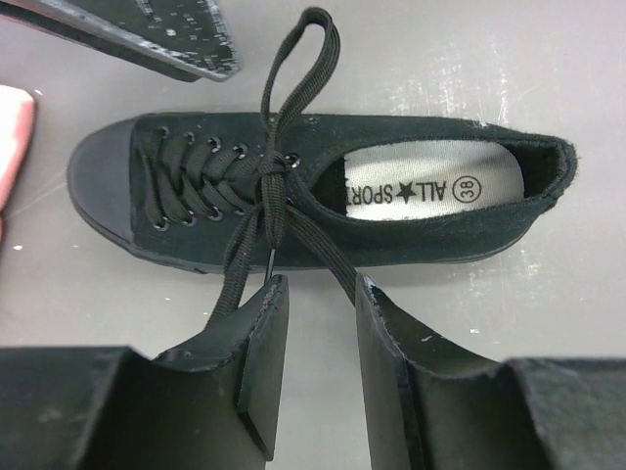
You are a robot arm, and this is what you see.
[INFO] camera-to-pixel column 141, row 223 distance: 20.0 cm
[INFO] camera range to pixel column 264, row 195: 14.5 cm
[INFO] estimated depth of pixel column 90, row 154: 20.8 cm
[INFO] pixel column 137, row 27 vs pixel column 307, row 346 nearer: Pixel column 137, row 27
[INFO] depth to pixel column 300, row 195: 14.9 cm
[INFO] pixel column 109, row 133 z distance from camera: 20.8 cm
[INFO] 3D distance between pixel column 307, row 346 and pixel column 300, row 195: 10.4 cm
